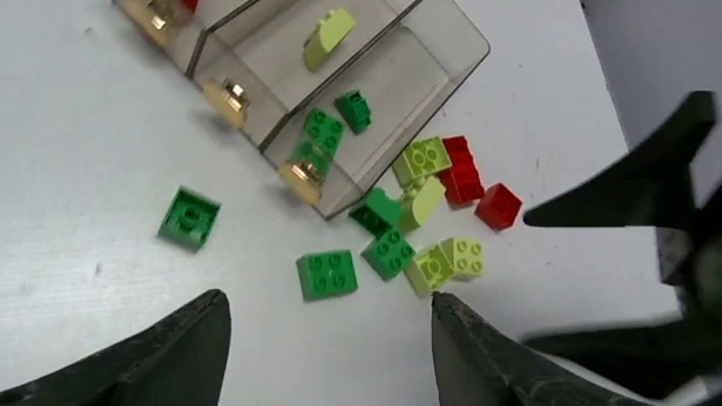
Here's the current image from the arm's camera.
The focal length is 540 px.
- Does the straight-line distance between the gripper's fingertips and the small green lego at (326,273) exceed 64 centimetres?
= no
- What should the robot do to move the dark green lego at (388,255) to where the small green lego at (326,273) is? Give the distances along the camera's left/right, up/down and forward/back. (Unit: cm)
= left by 5.0, down by 1.3, back by 3.0
